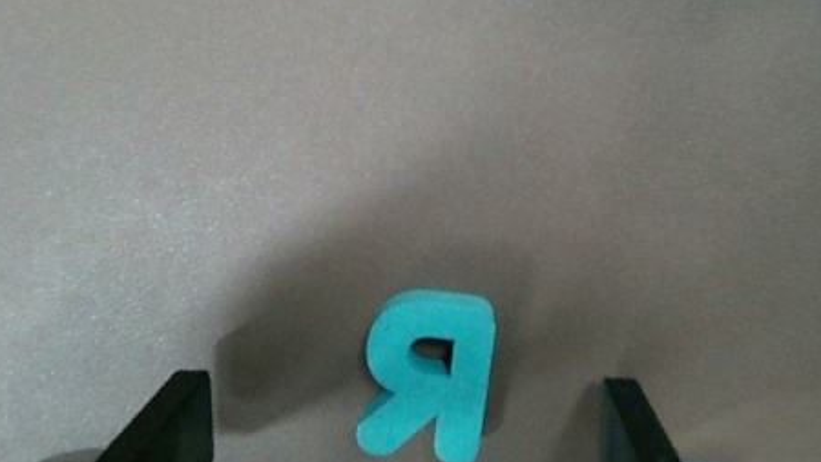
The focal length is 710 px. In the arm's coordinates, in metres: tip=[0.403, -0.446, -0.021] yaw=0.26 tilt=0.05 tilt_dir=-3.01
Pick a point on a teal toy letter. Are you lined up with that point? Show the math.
Teal toy letter: at (427, 388)
Where the gripper would land: (406, 415)
Offset right in the picture ~ 0.007 m
Offset up in the picture ~ 0.016 m
Picture right, in the arm's axes = (cos(yaw), sin(yaw)) = (cos(0.26), sin(0.26)) = (0.966, 0.257)
Picture up, in the arm's axes = (-sin(yaw), cos(yaw)) = (-0.257, 0.966)
Move = offset right * picture right + offset up * picture up = 0.007 * (0.966, 0.257) + 0.016 * (-0.257, 0.966) = (0.003, 0.017) m
Target = tip + move = (0.403, -0.446) + (0.003, 0.017) = (0.406, -0.429) m
Distance to move = sqrt(0.003**2 + 0.017**2) = 0.017 m
Lined up (within 0.02 m)? 0.017 < 0.02, so yes
